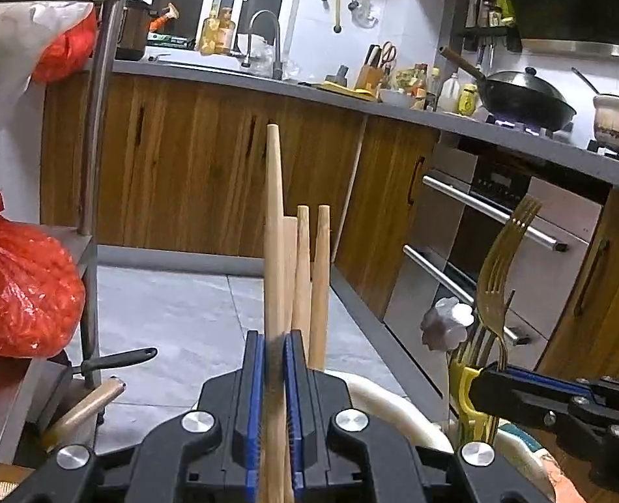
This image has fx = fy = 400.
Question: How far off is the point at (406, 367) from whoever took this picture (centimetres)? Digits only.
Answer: 116.7

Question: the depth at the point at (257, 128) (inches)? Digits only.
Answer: 55.7

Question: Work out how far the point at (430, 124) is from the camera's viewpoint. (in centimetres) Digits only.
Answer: 108.7

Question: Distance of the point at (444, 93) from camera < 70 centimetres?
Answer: No.

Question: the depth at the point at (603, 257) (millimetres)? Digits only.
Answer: 594

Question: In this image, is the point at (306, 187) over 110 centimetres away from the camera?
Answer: Yes.

